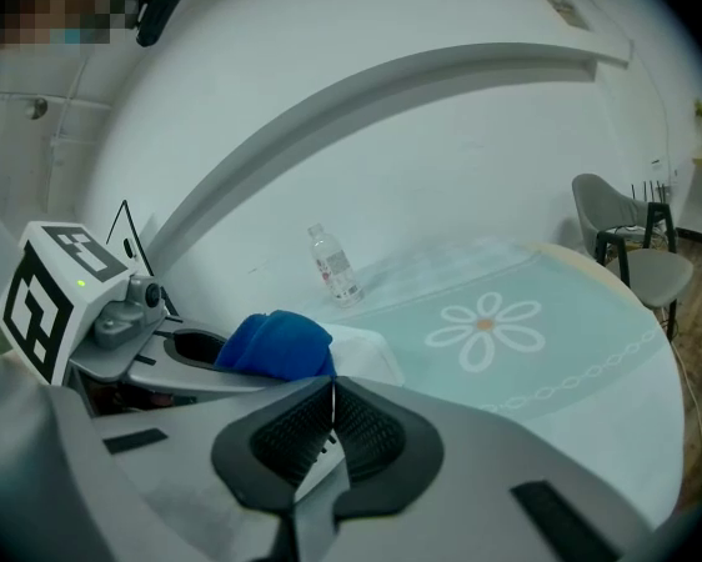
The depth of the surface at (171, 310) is 71.9 centimeters.
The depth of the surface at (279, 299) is 97.8 centimeters.
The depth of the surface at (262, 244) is 88.4 centimeters.
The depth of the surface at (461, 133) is 63.7 centimeters.
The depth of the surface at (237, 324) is 107.1 centimeters.
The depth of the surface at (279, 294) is 96.7 centimeters.
